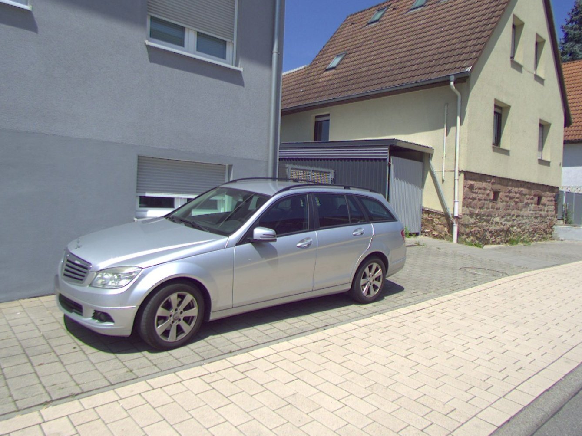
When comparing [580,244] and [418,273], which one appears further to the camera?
[580,244]

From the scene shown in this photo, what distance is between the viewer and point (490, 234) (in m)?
13.2

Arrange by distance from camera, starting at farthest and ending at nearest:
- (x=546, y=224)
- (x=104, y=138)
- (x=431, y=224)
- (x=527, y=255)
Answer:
(x=546, y=224) → (x=431, y=224) → (x=527, y=255) → (x=104, y=138)

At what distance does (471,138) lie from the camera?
39.8 feet

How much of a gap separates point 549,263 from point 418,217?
3749 mm

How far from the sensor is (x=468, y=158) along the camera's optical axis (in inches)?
476

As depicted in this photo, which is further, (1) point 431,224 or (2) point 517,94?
(2) point 517,94

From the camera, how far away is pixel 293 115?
56.1ft

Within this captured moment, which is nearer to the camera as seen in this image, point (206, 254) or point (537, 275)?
point (206, 254)

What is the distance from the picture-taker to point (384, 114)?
553 inches

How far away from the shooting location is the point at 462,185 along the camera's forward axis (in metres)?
12.2

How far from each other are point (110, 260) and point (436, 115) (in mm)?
11215

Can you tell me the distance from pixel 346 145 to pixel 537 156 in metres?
7.52

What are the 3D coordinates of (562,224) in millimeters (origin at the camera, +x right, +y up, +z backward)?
(10570, -220, -17533)

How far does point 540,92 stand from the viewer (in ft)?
50.6

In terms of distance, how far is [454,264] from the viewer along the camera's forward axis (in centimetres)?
852

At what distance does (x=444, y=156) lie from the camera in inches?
495

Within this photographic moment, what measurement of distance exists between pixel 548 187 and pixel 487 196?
5219 millimetres

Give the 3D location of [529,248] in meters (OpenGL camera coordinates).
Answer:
(6.83, -0.84, -12.84)

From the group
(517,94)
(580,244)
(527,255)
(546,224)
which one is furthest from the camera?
(546,224)

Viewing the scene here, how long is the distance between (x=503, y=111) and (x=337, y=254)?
38.1 feet

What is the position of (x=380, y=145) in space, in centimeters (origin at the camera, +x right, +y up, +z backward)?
(239, 188, -1175)

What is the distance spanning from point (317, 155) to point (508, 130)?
6125mm
